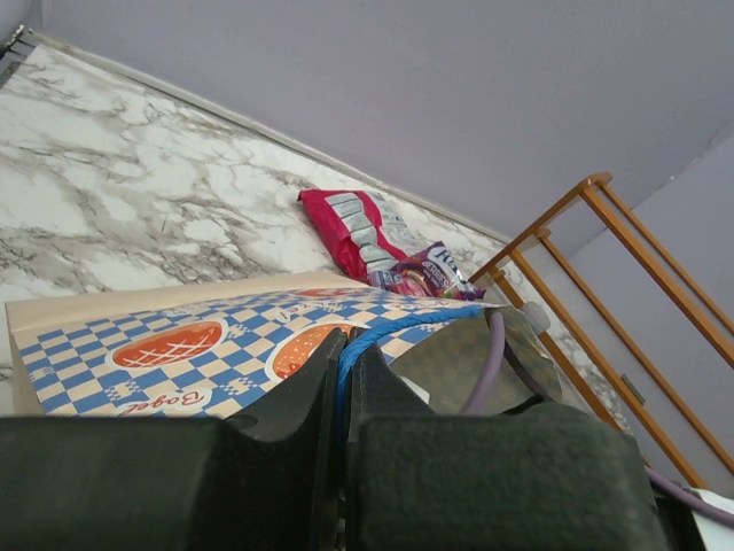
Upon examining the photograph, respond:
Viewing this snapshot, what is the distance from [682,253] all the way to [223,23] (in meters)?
0.96

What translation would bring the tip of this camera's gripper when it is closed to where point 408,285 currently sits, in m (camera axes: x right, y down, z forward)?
(0.057, -0.014, 0.450)

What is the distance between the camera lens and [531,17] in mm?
692

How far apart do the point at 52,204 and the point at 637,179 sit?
1.06 meters

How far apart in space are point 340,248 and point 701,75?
72.0cm

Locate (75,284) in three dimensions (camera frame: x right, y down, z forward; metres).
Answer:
(-0.301, 0.002, 0.452)

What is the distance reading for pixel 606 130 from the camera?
86.5 cm

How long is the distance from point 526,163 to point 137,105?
27.86 inches

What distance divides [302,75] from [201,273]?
0.39 m

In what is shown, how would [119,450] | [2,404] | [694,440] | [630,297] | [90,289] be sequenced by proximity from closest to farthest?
[119,450] < [2,404] < [90,289] < [694,440] < [630,297]

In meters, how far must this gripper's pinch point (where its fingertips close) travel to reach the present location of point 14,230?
0.47

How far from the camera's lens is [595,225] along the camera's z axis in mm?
1070

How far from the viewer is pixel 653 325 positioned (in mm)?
929

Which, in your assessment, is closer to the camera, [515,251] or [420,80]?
[515,251]

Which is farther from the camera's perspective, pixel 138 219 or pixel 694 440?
pixel 694 440

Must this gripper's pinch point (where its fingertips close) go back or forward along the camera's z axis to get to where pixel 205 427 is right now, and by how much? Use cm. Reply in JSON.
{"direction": "back", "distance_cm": 11.6}

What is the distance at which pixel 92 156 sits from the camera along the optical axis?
0.56m

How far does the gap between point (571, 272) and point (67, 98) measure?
775 millimetres

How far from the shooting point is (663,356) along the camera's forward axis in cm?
89.3

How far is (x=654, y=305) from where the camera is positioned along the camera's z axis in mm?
938

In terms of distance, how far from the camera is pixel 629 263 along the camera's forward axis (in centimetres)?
101.7

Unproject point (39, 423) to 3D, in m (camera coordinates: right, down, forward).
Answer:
(-0.025, 0.011, 0.033)

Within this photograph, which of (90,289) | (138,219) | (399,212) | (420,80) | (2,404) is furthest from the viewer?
(399,212)

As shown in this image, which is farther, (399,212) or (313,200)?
(399,212)

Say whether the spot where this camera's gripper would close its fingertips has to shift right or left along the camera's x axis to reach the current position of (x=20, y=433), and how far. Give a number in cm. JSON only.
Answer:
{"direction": "left", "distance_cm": 1.8}

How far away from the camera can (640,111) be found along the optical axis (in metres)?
0.84

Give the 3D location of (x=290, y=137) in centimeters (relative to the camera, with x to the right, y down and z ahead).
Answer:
(-14.6, -26.1, 81.2)
